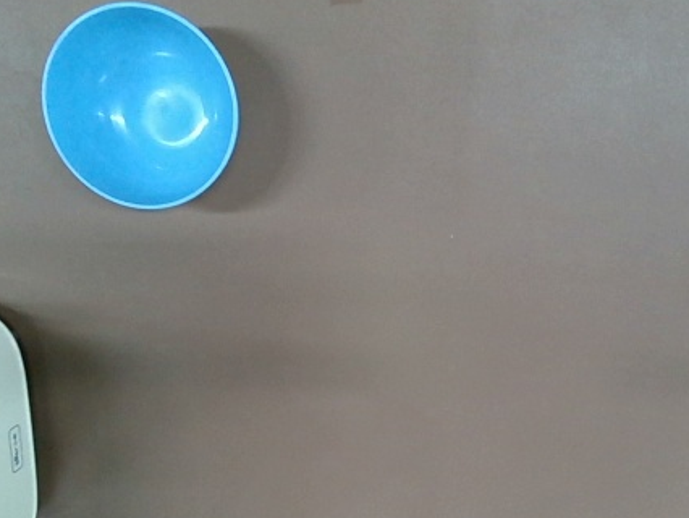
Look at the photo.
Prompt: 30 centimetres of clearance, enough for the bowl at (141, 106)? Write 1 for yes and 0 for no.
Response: 1

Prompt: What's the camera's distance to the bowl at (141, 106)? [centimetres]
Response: 46.6 centimetres

